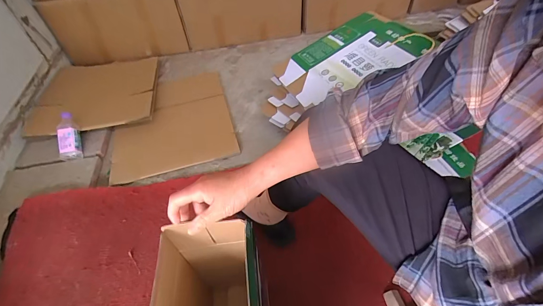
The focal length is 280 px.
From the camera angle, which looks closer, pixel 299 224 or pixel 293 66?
pixel 299 224

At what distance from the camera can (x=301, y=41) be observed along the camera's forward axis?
152.3 centimetres

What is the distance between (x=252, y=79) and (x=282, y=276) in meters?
0.84

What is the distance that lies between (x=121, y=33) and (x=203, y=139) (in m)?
0.68

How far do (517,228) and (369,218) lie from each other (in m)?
0.21

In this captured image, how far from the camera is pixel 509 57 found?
0.21 m

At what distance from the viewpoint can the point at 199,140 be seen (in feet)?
4.03

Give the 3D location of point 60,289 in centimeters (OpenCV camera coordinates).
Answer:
(-53.6, 34.6, 71.5)

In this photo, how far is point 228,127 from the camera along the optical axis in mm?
1236

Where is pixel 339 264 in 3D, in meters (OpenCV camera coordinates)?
(0.172, 0.283, 0.711)

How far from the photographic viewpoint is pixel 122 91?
1390mm

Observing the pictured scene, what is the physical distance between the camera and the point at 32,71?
1142 millimetres

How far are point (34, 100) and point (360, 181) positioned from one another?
133.1 cm

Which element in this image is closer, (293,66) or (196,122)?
(293,66)

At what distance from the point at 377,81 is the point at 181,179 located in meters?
0.73

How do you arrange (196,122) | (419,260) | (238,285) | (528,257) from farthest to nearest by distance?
(196,122)
(238,285)
(419,260)
(528,257)

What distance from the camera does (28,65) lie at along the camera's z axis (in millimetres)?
1121

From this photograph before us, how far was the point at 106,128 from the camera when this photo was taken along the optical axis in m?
1.04

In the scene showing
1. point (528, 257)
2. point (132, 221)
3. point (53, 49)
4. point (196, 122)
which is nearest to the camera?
point (528, 257)

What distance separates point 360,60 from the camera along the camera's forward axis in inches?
37.93

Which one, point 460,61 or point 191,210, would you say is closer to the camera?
point 460,61

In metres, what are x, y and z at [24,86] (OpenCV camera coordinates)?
(-0.956, -0.259, 1.087)

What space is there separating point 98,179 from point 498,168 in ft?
3.50
